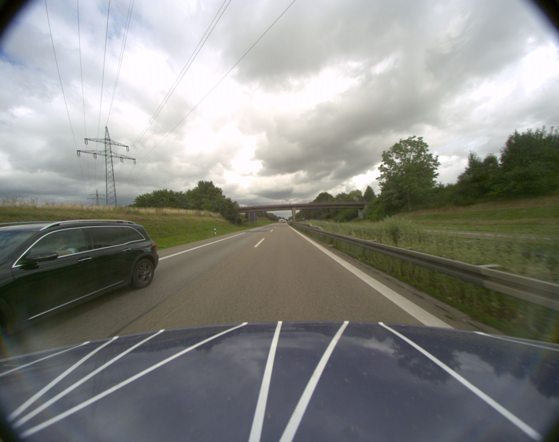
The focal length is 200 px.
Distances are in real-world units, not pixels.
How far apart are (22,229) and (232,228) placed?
1322 inches

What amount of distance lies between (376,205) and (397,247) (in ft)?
173

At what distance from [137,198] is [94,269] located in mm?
69437

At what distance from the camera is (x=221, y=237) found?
2208 cm

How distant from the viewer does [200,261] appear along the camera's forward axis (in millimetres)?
8663

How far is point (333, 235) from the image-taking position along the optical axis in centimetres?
1243

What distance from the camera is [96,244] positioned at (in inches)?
151

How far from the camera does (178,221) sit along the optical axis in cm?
2425

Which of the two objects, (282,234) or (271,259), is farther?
(282,234)

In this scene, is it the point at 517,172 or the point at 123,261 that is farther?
the point at 517,172

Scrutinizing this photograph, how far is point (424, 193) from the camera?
99.8 ft

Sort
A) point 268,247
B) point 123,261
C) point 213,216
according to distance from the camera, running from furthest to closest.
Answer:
point 213,216 → point 268,247 → point 123,261

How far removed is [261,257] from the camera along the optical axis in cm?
923

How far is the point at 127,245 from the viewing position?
15.0 feet

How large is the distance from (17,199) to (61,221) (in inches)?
79.9

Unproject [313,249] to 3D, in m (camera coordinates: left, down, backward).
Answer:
(-1.87, 1.50, -11.14)

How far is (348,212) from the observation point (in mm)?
74085

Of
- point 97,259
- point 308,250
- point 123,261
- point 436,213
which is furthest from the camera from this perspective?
point 436,213

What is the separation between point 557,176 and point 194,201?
60.2 m

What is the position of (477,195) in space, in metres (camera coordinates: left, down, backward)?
(-22.67, -3.21, -22.59)

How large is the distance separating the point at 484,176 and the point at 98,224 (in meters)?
36.3

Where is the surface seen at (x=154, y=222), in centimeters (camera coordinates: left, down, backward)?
(1259, -3, -1965)

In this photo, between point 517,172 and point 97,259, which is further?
point 517,172
